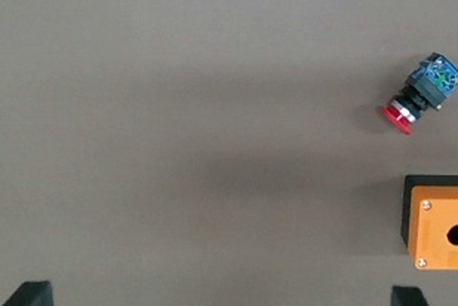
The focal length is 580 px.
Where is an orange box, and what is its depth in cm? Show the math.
Pixel: (454, 213)
Endpoints: (452, 176), (452, 269)
Size in the image = 269 - 176 = 93 px
Physical size ≈ 8.9 cm
Depth = focal length * physical size / size in the image = 580 * 8.9 / 93 = 55.5 cm
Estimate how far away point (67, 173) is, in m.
0.587
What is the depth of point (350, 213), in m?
0.592
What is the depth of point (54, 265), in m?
0.610
